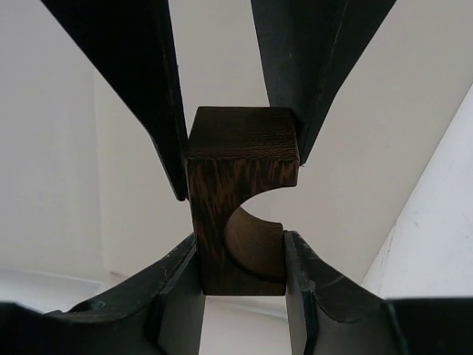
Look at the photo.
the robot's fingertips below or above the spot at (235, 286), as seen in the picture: above
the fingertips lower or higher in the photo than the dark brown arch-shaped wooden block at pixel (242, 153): lower
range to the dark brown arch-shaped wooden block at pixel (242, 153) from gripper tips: 6 centimetres
